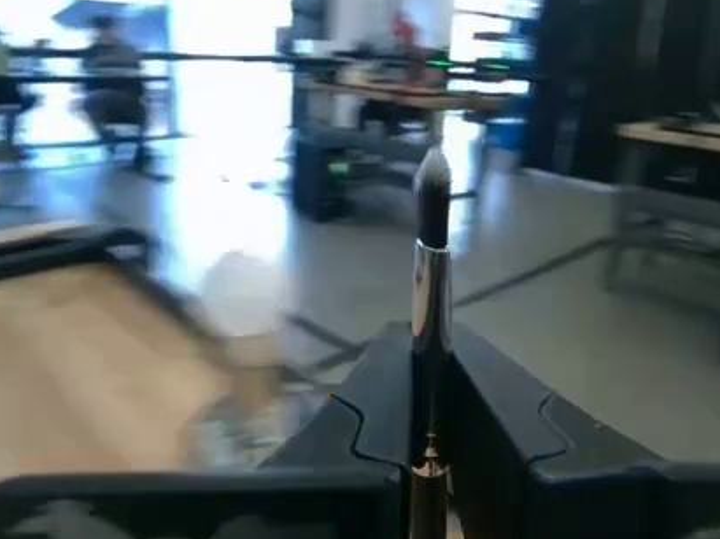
**Question:** Compute the depth of the spot at 552,18 in camera coordinates.
1. 2.9 m
2. 1.9 m
3. 4.4 m
**Answer:** 3

**Question:** Farther one, the spot at 531,135 or the spot at 677,209?
1. the spot at 677,209
2. the spot at 531,135
**Answer:** 2

**Question:** Depth-wise, how much farther is the spot at 333,58 than the spot at 603,308?
1. 1.8 m
2. 1.3 m
**Answer:** 2

**Question:** Find the distance between the spot at 403,282 and the camera.
1. 2.8 m
2. 8.1 m
3. 4.8 m
4. 1.7 m
**Answer:** 1

**Question:** Depth to the spot at 635,237, please.
1. 1.8 m
2. 2.8 m
**Answer:** 2

